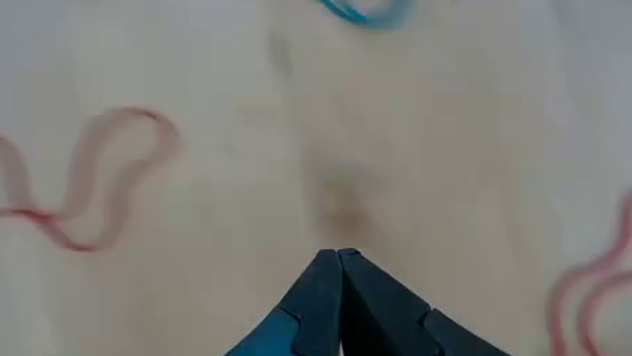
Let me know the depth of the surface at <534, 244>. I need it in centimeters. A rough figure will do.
Approx. 23 centimetres.
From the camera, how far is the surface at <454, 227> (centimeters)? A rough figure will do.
Approx. 23 centimetres.
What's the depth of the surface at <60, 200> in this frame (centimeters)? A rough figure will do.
Approx. 21 centimetres.
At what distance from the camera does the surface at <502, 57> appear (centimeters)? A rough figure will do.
Approx. 23 centimetres.
